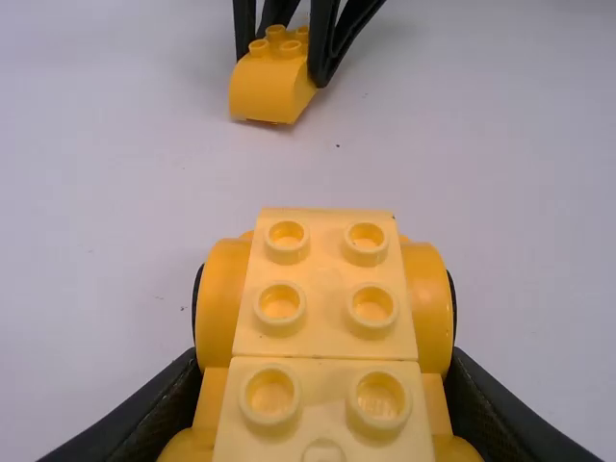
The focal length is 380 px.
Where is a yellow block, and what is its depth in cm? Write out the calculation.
Location: (272, 89)
Endpoints: (233, 72), (308, 75)
Span in pixels = √((308 - 233)² + (75 - 72)²) = 75 px
True span ≈ 3.4 cm
Depth = focal length × true span / span in pixels = 380 × 3.4 / 75 = 17.2 cm
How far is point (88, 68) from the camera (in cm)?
21.5
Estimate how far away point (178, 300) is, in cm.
11.9
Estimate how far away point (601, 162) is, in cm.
15.3
